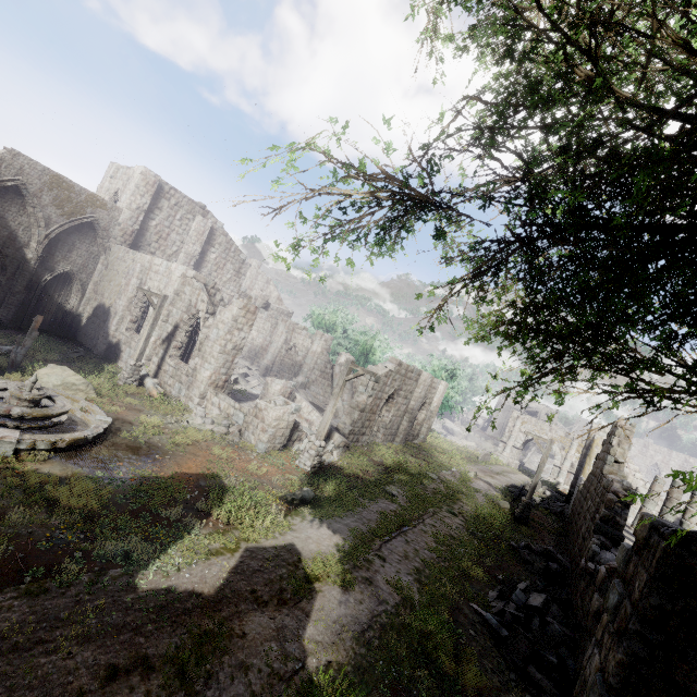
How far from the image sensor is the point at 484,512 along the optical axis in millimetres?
16500

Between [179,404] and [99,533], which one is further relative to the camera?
[179,404]

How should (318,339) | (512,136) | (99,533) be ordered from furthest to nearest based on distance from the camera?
(318,339)
(99,533)
(512,136)

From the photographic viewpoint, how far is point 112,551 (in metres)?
6.51

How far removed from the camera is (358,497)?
13.4m

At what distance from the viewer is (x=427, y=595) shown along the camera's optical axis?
8766mm

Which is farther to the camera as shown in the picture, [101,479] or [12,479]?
[101,479]

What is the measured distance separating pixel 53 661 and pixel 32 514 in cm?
327

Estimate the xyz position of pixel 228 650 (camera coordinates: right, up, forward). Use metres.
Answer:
(-1.87, -4.70, 5.42)

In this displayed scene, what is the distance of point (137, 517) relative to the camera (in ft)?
25.1

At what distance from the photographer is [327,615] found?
22.5 ft

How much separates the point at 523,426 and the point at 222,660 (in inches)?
1600

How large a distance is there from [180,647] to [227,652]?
0.72m

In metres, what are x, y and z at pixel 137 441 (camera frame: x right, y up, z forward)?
(-6.63, -2.93, 10.97)

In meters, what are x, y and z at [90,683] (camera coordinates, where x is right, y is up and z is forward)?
(-3.22, -4.19, 4.36)

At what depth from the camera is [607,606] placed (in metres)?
4.78

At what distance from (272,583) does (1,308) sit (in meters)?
25.2

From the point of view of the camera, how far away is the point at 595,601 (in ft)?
23.5

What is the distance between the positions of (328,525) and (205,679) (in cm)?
552

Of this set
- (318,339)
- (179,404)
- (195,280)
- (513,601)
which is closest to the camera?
(513,601)

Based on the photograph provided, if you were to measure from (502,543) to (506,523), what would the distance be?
3.84m

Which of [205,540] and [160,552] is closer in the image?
[160,552]

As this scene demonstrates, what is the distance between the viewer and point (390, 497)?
1455 cm
